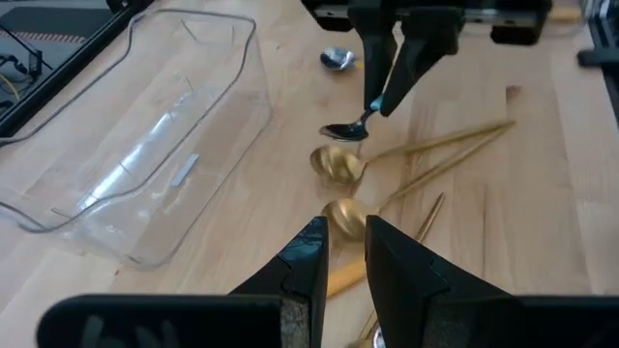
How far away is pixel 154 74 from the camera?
0.48 meters

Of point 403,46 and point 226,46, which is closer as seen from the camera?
point 403,46

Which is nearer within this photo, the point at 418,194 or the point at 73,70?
the point at 418,194

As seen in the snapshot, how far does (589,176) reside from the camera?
263 mm

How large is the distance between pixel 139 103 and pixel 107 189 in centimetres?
14.8

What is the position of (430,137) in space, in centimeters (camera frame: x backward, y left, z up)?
(-31.6, -12.0, 4.0)

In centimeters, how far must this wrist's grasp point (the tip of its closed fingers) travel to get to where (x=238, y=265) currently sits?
18.7

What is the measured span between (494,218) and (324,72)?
0.870 feet

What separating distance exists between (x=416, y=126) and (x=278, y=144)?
0.15 meters

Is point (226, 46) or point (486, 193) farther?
point (226, 46)

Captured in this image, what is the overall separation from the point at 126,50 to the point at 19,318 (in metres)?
0.43

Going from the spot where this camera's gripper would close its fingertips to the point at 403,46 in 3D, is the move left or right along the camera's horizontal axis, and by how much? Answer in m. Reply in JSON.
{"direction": "right", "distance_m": 0.057}

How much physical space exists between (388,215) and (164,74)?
39.7 centimetres

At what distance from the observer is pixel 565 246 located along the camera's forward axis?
0.770 ft

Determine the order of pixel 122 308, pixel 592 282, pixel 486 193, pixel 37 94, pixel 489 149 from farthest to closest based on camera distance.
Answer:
1. pixel 37 94
2. pixel 489 149
3. pixel 486 193
4. pixel 592 282
5. pixel 122 308

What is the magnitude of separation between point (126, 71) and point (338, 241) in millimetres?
454

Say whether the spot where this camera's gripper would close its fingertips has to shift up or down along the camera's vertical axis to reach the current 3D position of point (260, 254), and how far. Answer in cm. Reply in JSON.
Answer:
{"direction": "down", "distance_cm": 4.9}

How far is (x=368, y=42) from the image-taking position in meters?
0.24

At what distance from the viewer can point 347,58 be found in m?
0.40

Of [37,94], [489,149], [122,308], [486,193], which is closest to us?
[122,308]

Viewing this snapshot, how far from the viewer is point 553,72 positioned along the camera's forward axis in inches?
13.40

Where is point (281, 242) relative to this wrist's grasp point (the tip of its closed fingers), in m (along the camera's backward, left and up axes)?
(-0.168, 0.036, -0.038)

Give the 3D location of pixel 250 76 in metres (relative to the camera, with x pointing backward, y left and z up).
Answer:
(-0.431, 0.084, 0.138)

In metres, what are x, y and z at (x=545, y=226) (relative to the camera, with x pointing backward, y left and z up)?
(-0.245, -0.184, -0.039)

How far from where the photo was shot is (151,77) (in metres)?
0.47

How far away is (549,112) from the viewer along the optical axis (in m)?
0.31

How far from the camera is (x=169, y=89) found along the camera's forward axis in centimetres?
44.6
